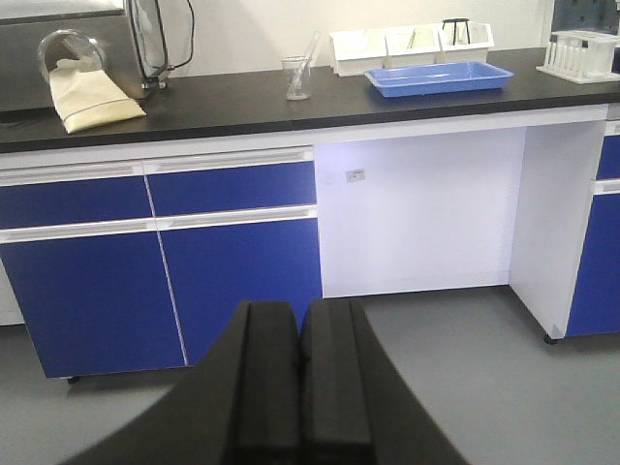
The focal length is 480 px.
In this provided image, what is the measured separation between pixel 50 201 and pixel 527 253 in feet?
4.402

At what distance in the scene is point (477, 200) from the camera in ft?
4.995

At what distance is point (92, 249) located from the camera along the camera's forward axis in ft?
3.759

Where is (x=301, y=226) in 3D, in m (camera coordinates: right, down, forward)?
(0.003, 0.025, 1.164)

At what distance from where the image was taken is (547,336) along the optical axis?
1430mm

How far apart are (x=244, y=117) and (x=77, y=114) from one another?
36.1 centimetres

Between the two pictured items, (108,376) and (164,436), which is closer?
(164,436)

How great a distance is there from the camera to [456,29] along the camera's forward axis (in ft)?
4.788

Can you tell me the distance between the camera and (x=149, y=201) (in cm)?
110.8

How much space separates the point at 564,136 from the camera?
1.242m

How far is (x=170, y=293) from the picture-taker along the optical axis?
1.203m

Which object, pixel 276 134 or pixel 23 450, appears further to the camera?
pixel 23 450

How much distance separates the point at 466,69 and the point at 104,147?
960mm

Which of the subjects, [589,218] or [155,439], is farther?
[589,218]

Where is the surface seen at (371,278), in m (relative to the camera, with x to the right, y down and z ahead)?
(0.242, 0.213, 1.632)

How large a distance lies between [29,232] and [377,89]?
91.4 centimetres

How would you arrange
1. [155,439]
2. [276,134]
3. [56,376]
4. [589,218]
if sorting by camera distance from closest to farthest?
1. [155,439]
2. [276,134]
3. [589,218]
4. [56,376]

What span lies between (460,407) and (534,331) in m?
0.408

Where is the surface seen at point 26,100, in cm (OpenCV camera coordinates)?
(-67.5, -28.7, 118.7)

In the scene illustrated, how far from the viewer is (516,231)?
1.551 metres

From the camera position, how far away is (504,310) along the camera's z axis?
1563 mm

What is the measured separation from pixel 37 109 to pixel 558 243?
1.420 m

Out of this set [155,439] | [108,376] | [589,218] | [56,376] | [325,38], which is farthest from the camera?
[325,38]
